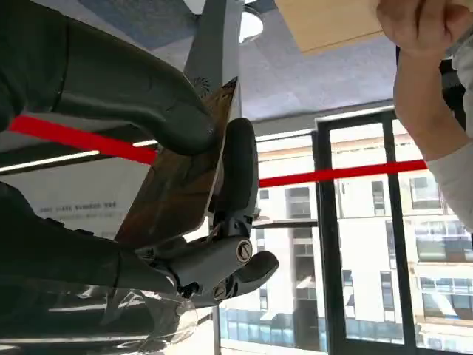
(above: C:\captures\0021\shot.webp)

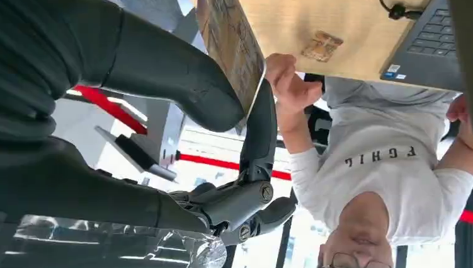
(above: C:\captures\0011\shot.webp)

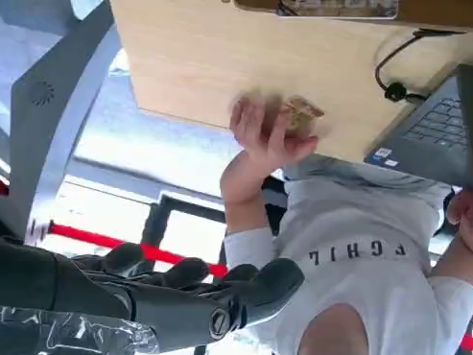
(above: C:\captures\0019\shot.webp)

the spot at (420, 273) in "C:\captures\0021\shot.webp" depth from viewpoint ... 3.0 meters
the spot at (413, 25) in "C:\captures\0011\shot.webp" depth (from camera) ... 0.4 meters
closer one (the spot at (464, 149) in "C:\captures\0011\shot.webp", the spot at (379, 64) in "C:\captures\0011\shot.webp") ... the spot at (379, 64) in "C:\captures\0011\shot.webp"
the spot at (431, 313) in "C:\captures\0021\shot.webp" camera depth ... 3.0 meters
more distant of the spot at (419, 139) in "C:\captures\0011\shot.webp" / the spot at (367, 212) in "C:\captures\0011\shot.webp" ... the spot at (419, 139) in "C:\captures\0011\shot.webp"
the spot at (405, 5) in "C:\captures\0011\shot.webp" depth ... 0.4 meters
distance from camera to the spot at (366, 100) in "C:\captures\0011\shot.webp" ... 0.9 meters
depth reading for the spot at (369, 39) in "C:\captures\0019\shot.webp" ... 0.4 meters
